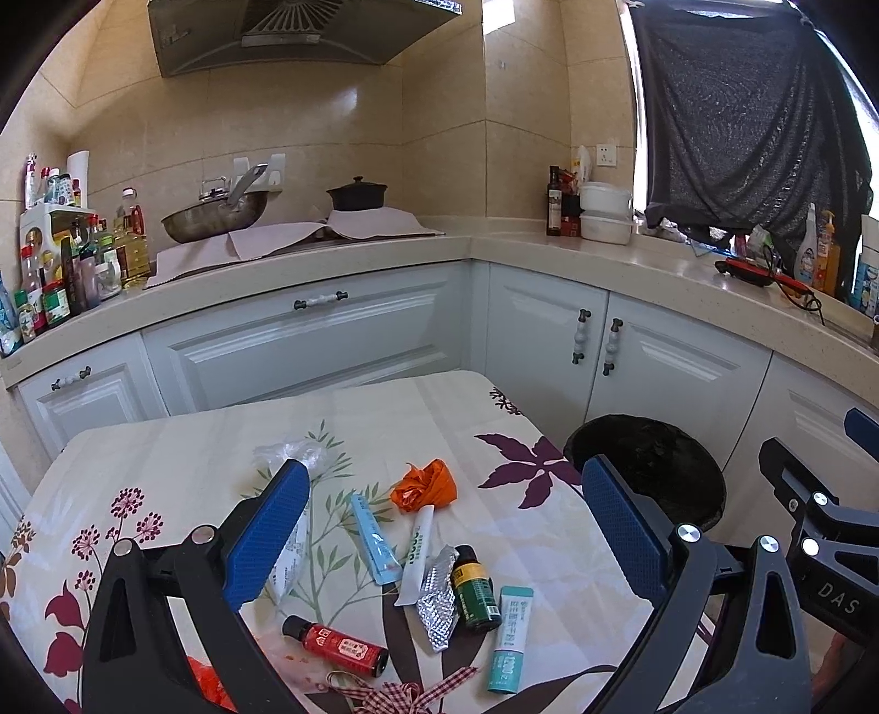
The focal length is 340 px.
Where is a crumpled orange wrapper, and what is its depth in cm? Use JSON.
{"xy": [426, 486], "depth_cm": 27.8}
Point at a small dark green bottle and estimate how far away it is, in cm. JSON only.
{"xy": [474, 591], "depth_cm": 19.0}
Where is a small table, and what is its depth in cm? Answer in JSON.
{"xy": [165, 467], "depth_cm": 29.5}
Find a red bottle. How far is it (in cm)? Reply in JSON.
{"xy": [338, 646], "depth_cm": 14.6}
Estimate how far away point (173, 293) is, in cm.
44.8
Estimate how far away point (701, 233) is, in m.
0.747
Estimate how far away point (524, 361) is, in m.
0.815
